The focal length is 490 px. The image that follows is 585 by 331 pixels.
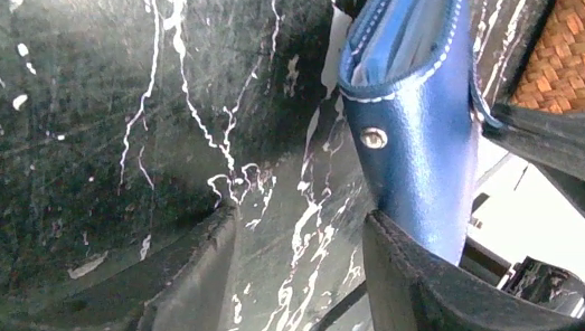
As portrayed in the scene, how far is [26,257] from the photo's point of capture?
10.0 cm

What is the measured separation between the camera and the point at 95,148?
0.099 m

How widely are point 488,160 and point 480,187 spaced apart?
3.6 centimetres

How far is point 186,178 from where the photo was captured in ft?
0.414

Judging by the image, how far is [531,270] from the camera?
434 millimetres

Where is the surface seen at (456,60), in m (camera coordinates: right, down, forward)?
(0.043, -0.027, 0.125)

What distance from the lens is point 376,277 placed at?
0.402 ft

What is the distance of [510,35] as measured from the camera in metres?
0.290

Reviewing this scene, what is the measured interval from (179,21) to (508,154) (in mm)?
522

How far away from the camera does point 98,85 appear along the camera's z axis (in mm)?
92

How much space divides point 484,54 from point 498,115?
0.127 meters

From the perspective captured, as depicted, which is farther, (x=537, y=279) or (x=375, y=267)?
(x=537, y=279)

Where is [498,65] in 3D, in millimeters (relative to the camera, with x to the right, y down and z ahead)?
(131, -64, 303)

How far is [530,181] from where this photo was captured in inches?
27.15

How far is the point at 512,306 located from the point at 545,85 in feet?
1.045

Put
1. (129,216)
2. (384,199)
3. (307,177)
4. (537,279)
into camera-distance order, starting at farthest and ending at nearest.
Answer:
(537,279) → (307,177) → (384,199) → (129,216)

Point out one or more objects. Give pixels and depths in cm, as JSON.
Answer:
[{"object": "card holder", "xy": [412, 116], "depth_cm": 11.5}]

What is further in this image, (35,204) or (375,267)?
(375,267)
